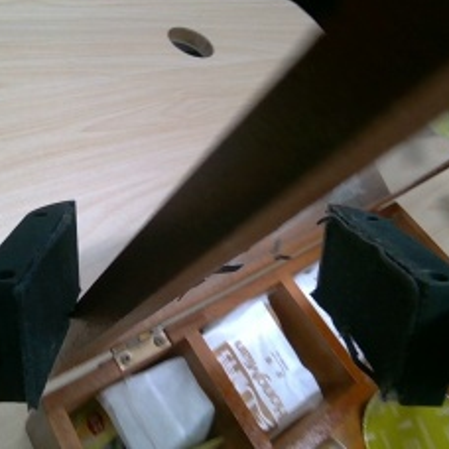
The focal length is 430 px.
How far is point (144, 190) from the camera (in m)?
0.288
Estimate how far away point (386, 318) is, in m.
0.074
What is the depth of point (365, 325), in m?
0.081
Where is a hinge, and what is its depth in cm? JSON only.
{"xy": [152, 343], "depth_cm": 17.2}
